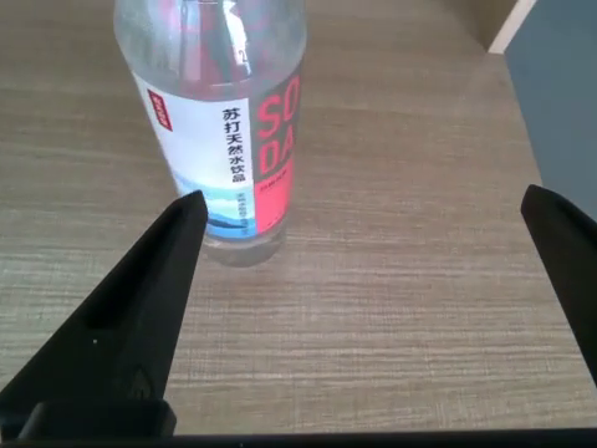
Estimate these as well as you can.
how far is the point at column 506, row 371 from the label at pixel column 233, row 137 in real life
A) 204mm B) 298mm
A) 204mm
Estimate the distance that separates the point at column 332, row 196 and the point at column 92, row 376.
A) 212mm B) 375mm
A) 212mm
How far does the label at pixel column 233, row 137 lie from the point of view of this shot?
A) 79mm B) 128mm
B) 128mm
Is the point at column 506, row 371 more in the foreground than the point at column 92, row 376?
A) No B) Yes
A) No
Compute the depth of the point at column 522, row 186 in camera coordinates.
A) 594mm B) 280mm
B) 280mm
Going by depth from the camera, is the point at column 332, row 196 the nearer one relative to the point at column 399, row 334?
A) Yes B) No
B) No
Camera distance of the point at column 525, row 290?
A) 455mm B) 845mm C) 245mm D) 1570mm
C) 245mm
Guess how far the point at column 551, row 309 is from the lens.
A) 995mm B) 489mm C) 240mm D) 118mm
C) 240mm
